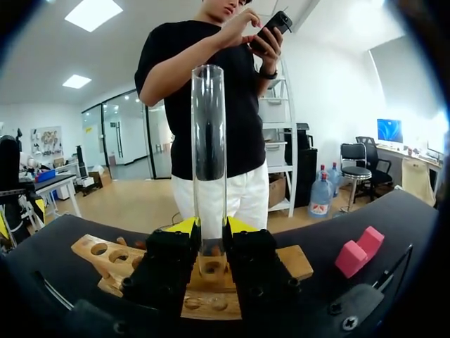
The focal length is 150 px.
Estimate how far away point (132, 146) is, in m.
3.644
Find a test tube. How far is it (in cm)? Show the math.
Position in the image: (208, 124)
Endpoints: (193, 173), (226, 172)
Size in the image = √((226 − 193)² + (173 − 172)²) = 33 px
Real size ≈ 2.1 cm
Distance from the camera = focal length × real size ÷ size in the image = 150 × 2.1 ÷ 33 = 9.5 cm
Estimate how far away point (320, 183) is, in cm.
125.5
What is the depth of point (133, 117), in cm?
336.4
